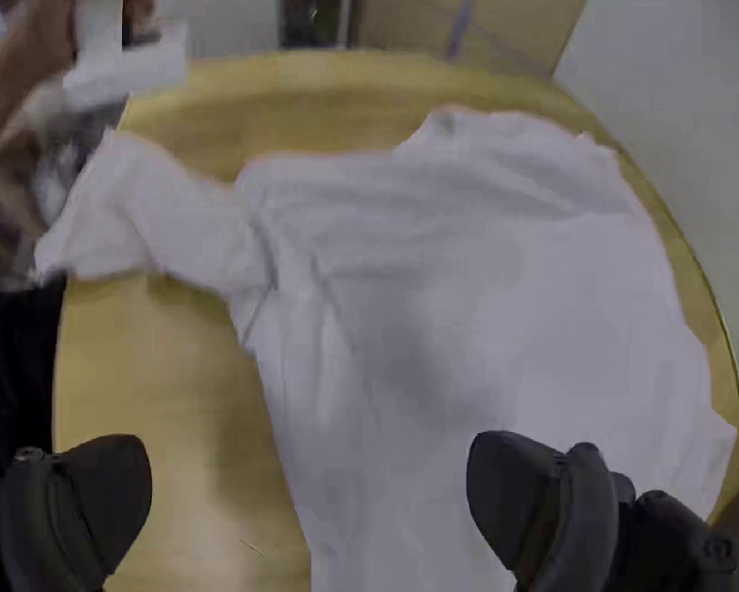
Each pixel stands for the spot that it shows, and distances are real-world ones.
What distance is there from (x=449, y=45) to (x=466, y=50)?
0.10m

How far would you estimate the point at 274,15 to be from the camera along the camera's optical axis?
1.02m

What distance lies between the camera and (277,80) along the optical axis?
0.28 meters

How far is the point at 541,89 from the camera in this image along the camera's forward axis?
430 millimetres

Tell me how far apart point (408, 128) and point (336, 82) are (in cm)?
10.2

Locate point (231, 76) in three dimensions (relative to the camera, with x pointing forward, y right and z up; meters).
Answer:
(0.279, -0.146, 0.253)

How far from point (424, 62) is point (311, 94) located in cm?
20.3

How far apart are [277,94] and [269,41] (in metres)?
1.39

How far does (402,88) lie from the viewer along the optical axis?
1.005 ft

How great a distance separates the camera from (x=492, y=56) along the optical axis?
66.3 centimetres

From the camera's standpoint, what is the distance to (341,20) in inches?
56.86

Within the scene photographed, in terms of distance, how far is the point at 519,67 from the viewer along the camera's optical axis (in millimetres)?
597

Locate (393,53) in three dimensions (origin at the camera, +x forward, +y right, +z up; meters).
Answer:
(0.360, 0.049, 0.335)

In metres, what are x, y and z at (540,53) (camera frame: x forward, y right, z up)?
(0.523, 0.422, 0.535)

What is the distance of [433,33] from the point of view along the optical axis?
85.5 cm

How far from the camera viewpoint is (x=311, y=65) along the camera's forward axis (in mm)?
306
